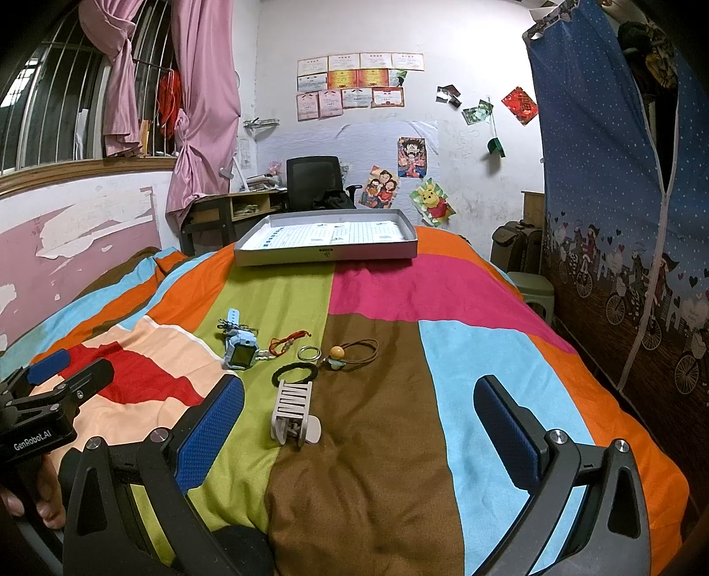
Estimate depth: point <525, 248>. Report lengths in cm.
Approximately 119.7 centimetres
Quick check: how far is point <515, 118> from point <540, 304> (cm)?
Approximately 193.1 centimetres
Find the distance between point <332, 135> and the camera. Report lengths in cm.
Approximately 202.3 centimetres
